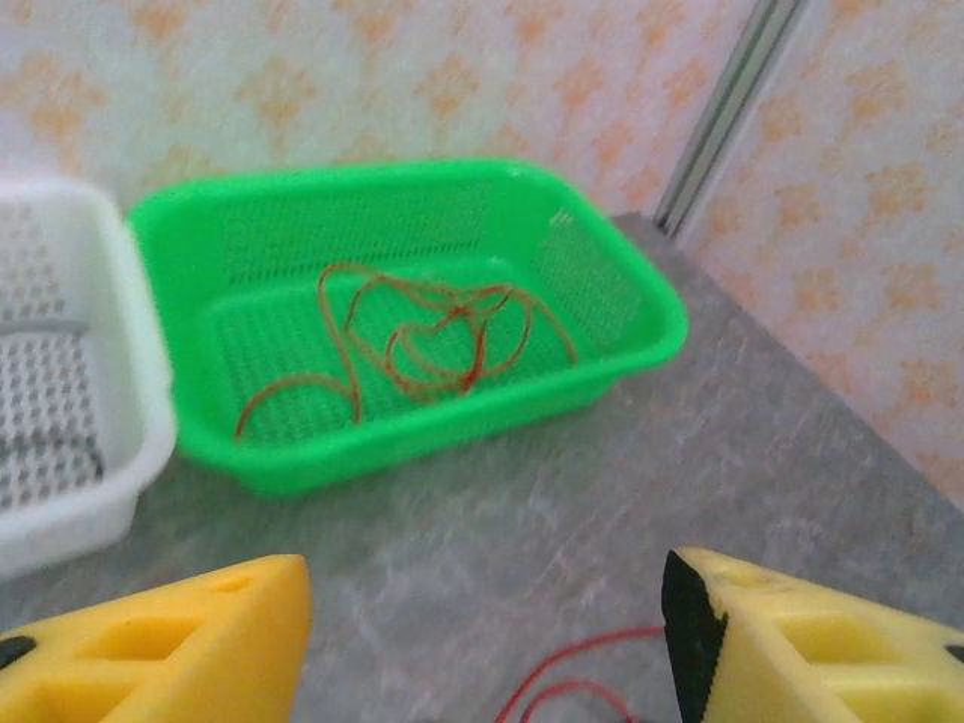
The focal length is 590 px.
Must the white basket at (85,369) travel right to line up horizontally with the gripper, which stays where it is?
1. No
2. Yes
2
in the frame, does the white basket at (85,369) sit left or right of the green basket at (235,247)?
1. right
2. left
2
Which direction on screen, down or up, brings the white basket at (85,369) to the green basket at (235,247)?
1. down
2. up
2
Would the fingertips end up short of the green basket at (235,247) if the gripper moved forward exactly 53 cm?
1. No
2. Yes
1
